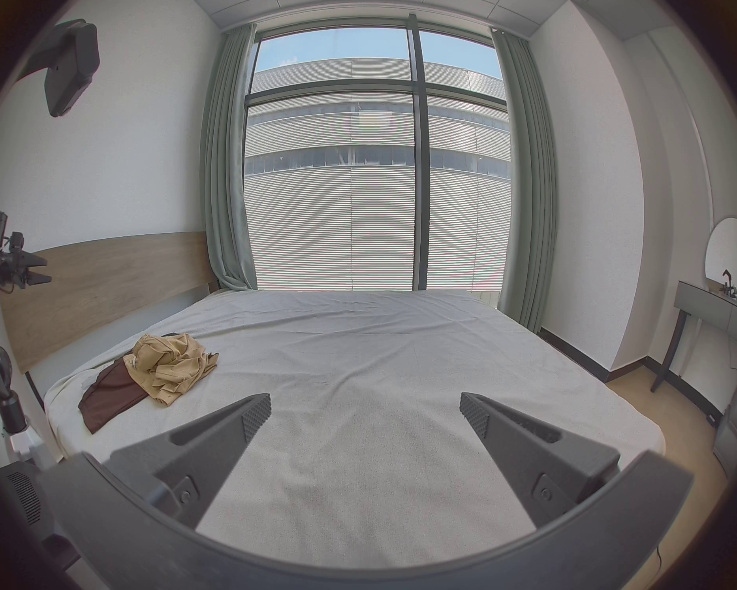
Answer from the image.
Q: Guess how far the surface at <180, 268> is from the lens. In cm, please. Format: JSON
A: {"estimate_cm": 103.4}
Q: Guess how far the surface at <217, 348> is from the lens. In cm, please. Format: JSON
A: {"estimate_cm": 65.2}
Q: Guess how far the surface at <462, 270> is from the lens. In cm, please. Format: JSON
A: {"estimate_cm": 147.6}
